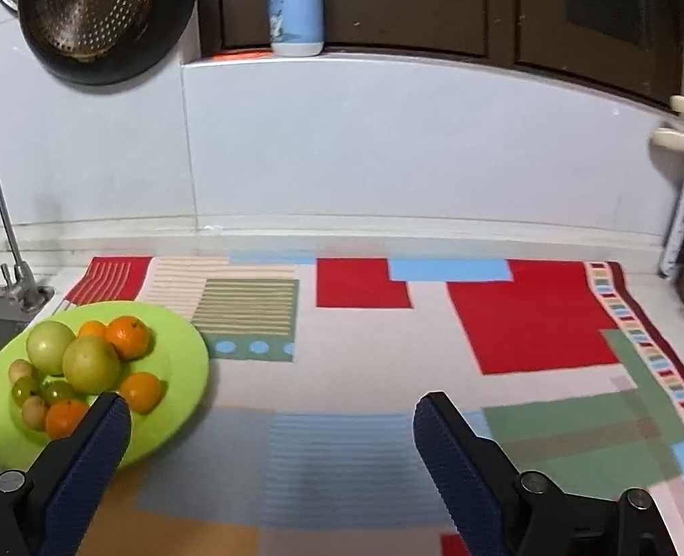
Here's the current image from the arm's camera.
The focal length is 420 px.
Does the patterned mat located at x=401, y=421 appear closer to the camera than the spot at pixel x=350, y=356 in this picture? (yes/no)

yes

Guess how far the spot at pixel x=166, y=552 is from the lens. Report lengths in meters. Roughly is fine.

around 0.20 m

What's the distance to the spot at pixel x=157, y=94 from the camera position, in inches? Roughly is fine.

around 16 in

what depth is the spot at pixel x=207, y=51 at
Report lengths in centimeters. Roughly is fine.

around 44 cm

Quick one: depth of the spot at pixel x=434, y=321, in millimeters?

around 429 mm

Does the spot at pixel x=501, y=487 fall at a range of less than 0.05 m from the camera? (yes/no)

no

